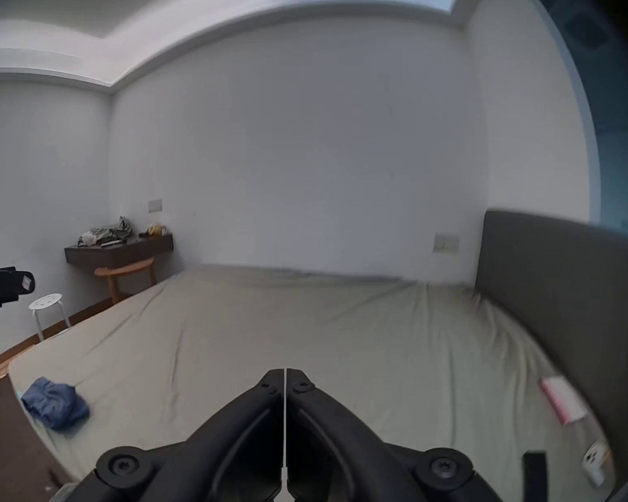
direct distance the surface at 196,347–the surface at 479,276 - 1.6 m
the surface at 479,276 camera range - 1.2 m
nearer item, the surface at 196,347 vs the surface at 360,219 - The surface at 196,347
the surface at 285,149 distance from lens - 1.4 m
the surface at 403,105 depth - 1.2 m
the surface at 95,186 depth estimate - 1.6 m
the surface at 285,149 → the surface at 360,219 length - 0.6 m
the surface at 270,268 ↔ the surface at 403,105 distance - 1.4 m
